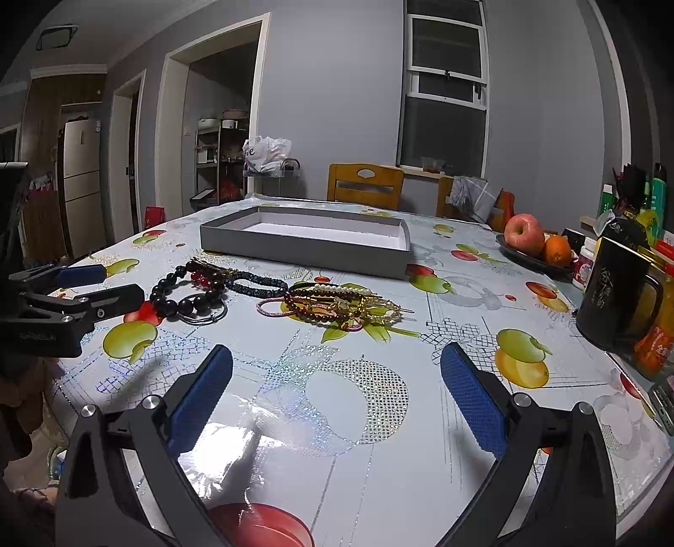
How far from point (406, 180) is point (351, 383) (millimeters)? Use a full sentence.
The vector from point (351, 383) to point (406, 180) has a length of 1417 millimetres.
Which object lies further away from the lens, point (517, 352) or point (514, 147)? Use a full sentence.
When point (517, 352) and point (514, 147) are compared by camera distance, the farther is point (514, 147).
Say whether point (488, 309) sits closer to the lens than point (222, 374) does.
No.
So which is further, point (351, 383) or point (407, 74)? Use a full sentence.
Comparing point (407, 74) and point (351, 383), the more distant object is point (407, 74).
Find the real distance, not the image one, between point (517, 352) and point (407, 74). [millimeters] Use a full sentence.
Point (407, 74) lies at a distance from point (517, 352) of about 1648 millimetres.
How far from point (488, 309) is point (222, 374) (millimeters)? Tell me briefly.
Straight-line distance, point (222, 374) to point (488, 309): 262 millimetres.
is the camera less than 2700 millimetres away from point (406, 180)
Yes.
